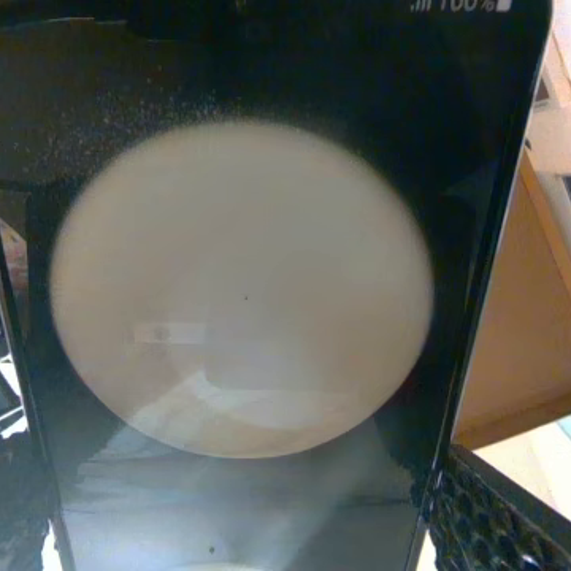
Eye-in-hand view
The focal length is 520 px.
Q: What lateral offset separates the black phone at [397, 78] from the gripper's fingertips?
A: 0.020 m right.
